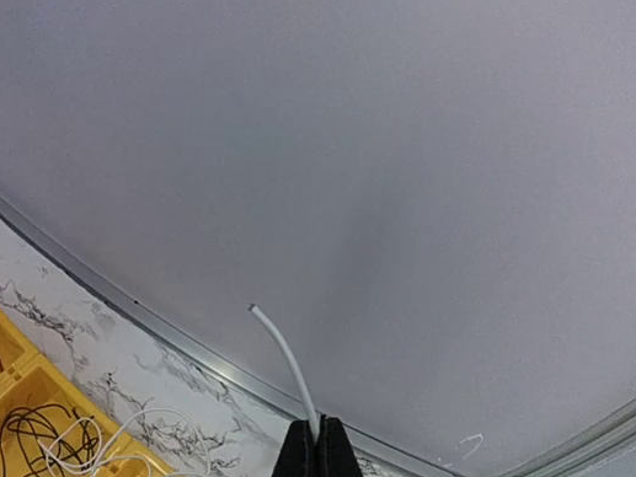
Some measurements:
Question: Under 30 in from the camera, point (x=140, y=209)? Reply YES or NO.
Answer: YES.

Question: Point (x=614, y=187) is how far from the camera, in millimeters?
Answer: That's 242 mm.

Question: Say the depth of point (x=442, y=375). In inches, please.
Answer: It's about 15.5 in away.

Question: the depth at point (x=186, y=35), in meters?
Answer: Estimated at 0.287 m.

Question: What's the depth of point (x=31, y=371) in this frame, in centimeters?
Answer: Approximately 31.2 cm.

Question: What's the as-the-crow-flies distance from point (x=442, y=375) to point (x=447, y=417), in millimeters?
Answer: roughly 75 mm

